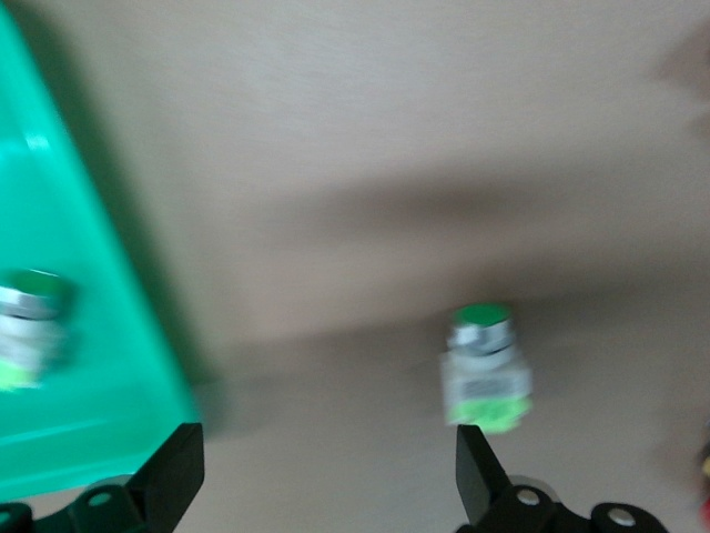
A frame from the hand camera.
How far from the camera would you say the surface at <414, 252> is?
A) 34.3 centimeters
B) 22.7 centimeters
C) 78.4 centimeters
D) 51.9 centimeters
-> B)
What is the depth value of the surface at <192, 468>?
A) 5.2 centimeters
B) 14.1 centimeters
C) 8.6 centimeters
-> B)
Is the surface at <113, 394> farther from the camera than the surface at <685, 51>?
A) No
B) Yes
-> B)
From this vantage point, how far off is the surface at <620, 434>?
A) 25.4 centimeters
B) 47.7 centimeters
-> A)
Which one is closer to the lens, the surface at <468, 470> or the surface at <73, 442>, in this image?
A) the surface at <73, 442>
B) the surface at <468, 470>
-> B)
